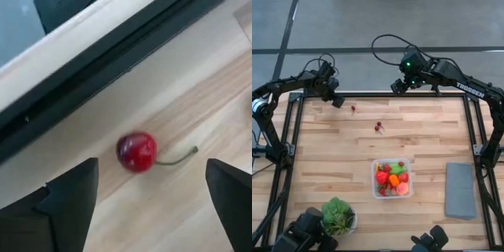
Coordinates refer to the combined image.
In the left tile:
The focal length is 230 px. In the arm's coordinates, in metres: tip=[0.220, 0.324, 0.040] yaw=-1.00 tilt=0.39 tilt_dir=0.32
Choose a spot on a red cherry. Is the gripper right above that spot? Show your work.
Red cherry: pixel (137, 152)
Where the gripper would land: (147, 163)
Gap right in the image: about -0.006 m
Gap up in the image: about 0.007 m
Image right, in the arm's axes = (cos(yaw), sin(yaw)) = (cos(-1.00), sin(-1.00)) = (0.540, -0.841)
Image up, in the arm's axes = (-sin(yaw), cos(yaw)) = (0.841, 0.540)
Move = gap right * image right + gap up * image up = -0.006 * (0.540, -0.841) + 0.007 * (0.841, 0.540) = (0.003, 0.009) m
New position = tip + move = (0.220, 0.324) + (0.003, 0.009) = (0.223, 0.333) m
Distance to move = sqrt(0.003^2 + 0.009^2) = 0.009 m
Lined up (within 0.02 m)? 0.009 < 0.02, so yes
